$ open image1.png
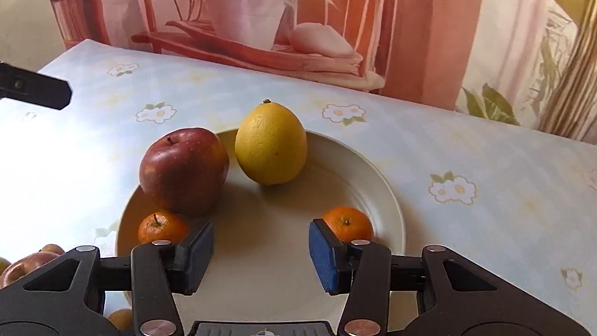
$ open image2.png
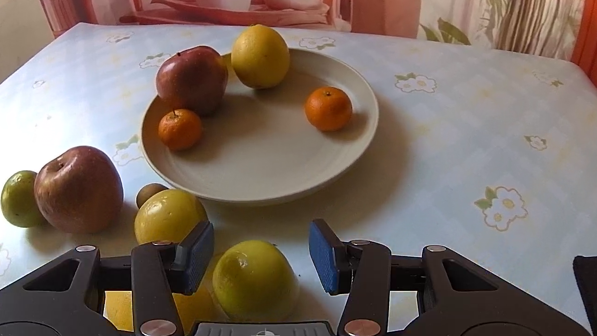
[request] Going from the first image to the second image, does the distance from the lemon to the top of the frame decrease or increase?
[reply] decrease
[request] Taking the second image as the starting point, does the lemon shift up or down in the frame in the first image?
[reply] down
